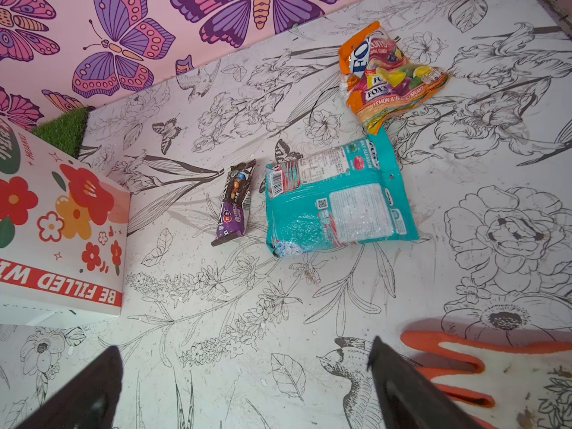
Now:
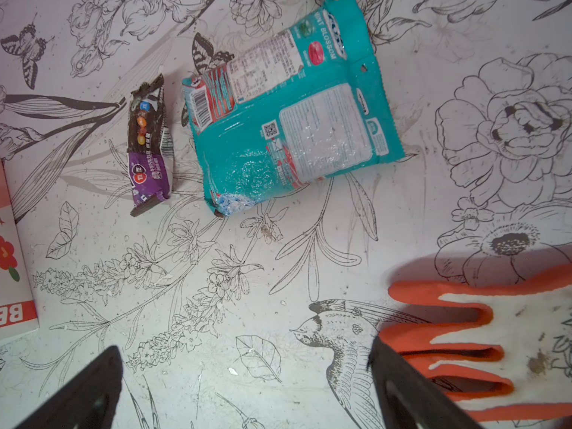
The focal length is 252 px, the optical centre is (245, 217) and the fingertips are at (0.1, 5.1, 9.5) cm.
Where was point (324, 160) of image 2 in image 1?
[358, 230]
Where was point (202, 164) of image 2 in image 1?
[270, 219]
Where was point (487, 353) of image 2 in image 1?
[480, 402]
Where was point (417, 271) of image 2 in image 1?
[426, 326]
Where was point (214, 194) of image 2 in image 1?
[274, 240]
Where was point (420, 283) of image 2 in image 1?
[424, 332]
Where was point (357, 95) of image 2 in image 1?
[385, 192]
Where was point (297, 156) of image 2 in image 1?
[338, 224]
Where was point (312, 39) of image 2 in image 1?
[357, 154]
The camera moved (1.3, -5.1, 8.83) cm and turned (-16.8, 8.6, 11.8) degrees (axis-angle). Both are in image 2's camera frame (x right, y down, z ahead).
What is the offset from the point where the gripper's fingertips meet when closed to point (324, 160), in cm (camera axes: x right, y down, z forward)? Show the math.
Match in image 1: (358, 230)
Lens distortion: small, but non-square pixels can throw off triangulation
Depth by eye ≈ 20.1 cm
Right of the camera ≈ 6.3 cm
Down from the camera ≈ -4.2 cm
From the fingertips = (right, down, depth) - fingertips = (6.3, -4.2, 20.1) - (0.1, 5.1, 9.5) = (6.2, -9.3, 10.6) cm
If I closed now, would that point be between the fingertips? no
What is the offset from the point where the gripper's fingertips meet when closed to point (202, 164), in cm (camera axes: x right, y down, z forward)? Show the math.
Match in image 1: (270, 219)
Lens distortion: small, but non-square pixels can throw off triangulation
Depth by eye ≈ 23.9 cm
Right of the camera ≈ -4.0 cm
Down from the camera ≈ -4.7 cm
From the fingertips = (right, down, depth) - fingertips = (-4.0, -4.7, 23.9) - (0.1, 5.1, 9.5) = (-4.1, -9.8, 14.4) cm
If I closed now, would that point be between the fingertips? no
